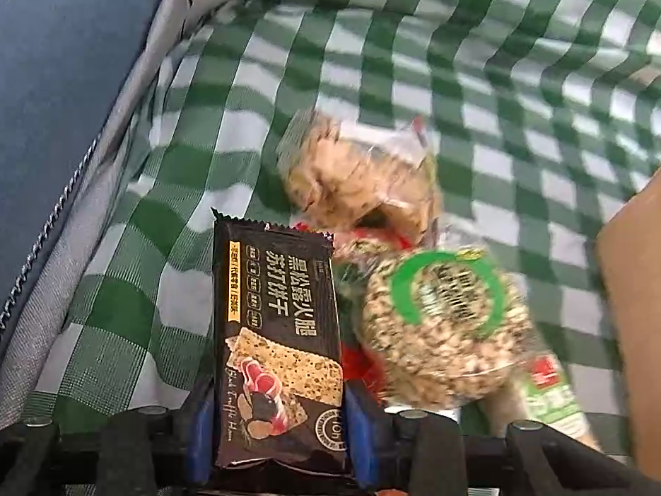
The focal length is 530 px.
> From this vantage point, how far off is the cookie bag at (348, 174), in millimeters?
273 mm
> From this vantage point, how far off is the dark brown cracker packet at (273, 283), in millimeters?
160 mm
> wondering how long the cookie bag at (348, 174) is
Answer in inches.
3.5 in
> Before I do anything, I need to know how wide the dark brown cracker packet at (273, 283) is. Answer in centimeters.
3.6 cm
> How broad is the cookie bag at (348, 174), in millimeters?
55 mm
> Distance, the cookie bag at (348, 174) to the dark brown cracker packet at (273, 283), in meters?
0.130 m
